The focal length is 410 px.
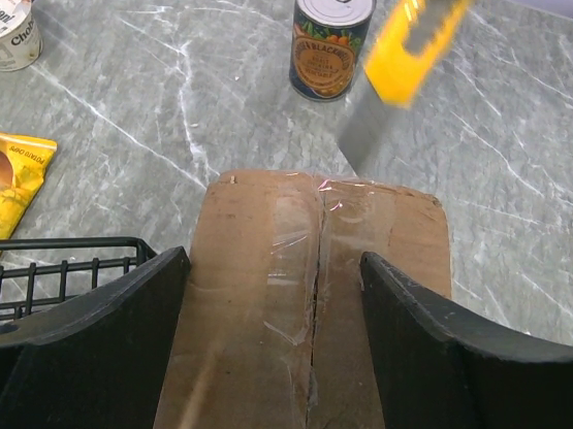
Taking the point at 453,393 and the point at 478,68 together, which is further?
the point at 478,68

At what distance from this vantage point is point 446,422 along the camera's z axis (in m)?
0.069

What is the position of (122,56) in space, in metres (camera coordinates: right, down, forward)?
(-0.188, -0.182, 0.460)

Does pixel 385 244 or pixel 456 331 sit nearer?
pixel 456 331

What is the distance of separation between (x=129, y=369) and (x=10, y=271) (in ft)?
0.567

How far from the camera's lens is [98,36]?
46.9 cm

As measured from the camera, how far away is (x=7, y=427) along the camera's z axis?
6.1cm

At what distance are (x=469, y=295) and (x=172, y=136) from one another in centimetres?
33.3

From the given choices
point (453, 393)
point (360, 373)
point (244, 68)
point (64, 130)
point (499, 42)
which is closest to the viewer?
point (453, 393)

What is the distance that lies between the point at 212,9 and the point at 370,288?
1.547 feet

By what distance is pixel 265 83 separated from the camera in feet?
1.493

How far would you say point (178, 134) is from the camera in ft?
1.393

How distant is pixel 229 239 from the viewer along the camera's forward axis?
0.154 metres

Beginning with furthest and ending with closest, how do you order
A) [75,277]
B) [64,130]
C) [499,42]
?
1. [499,42]
2. [64,130]
3. [75,277]

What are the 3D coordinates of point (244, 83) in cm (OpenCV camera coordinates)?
(-4.8, -14.8, 45.4)

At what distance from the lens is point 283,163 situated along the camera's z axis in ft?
1.371

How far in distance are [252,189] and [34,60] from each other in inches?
16.75

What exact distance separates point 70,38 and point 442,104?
0.437 m

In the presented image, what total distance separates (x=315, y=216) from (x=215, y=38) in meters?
0.394

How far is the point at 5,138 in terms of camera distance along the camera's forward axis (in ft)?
1.260

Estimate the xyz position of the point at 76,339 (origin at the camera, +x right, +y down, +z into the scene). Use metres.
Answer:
(-0.039, 0.023, 0.074)

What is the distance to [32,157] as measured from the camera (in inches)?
14.93

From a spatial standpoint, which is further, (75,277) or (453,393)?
(75,277)
